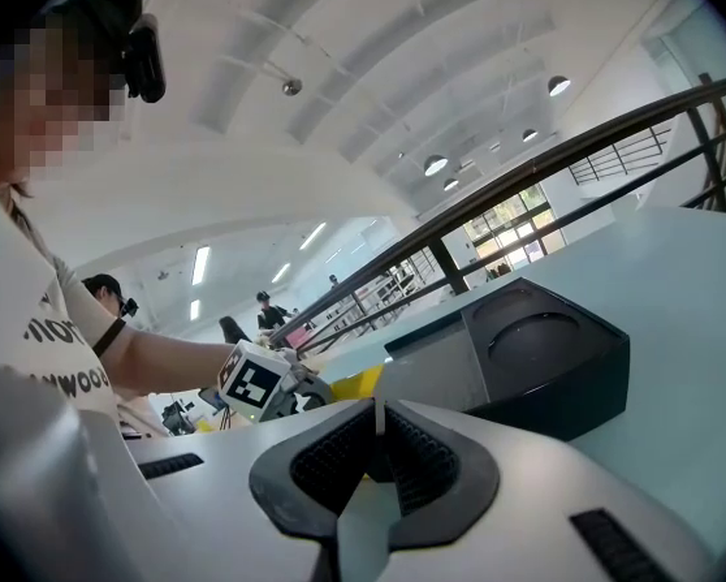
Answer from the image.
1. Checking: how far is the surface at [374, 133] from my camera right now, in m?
about 3.58 m
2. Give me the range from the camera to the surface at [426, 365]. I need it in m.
about 0.23 m
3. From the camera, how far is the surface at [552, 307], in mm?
about 139 mm
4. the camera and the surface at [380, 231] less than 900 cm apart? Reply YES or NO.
YES
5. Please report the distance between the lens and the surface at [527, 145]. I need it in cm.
about 390 cm
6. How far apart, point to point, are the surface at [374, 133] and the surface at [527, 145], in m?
about 4.65 m
